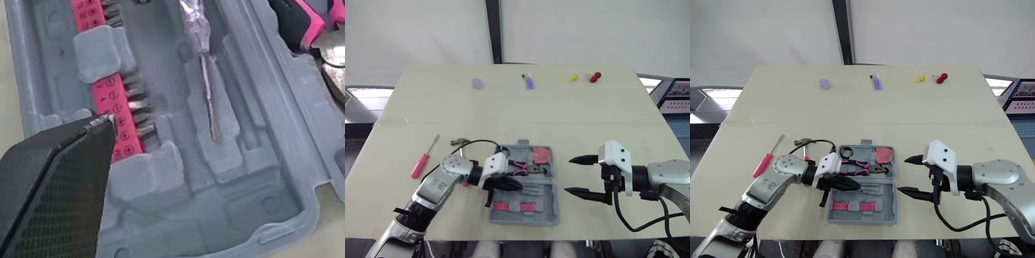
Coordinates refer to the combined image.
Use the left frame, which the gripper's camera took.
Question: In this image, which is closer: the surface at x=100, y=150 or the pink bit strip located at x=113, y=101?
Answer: The surface at x=100, y=150.

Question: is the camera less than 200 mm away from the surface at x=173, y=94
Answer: Nope.

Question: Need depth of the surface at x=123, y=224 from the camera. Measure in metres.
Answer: Approximately 0.228 m.

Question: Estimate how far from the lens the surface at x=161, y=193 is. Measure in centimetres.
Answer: Approximately 22.3 cm.

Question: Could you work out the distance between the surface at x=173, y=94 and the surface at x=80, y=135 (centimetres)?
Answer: Approximately 16.0 cm.

